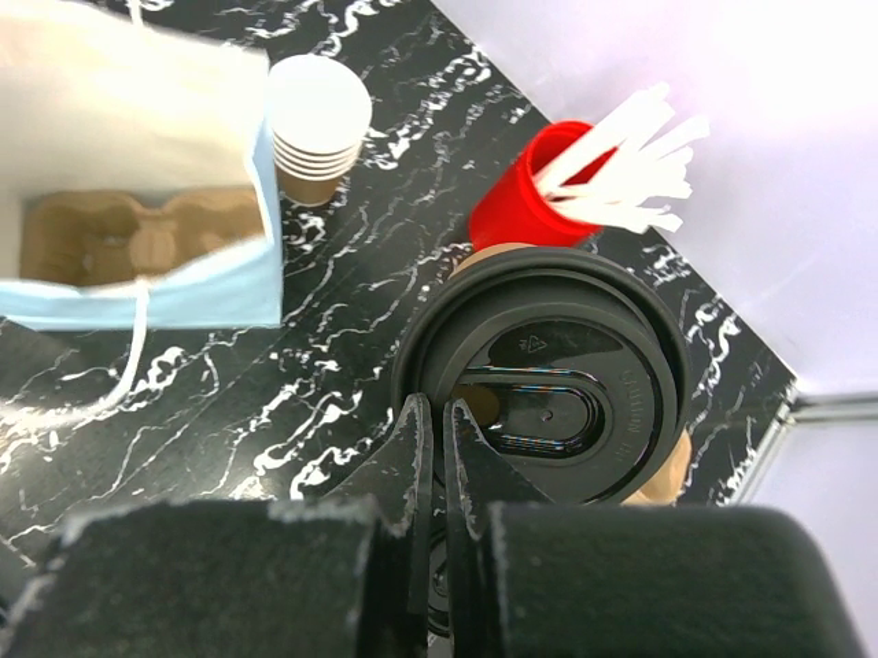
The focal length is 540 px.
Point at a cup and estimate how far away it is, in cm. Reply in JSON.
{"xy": [318, 99], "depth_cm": 43.9}
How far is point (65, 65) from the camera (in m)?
0.301
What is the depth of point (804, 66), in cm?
44.9
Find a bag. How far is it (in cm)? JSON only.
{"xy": [139, 163], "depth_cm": 41.5}
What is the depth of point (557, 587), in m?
0.036
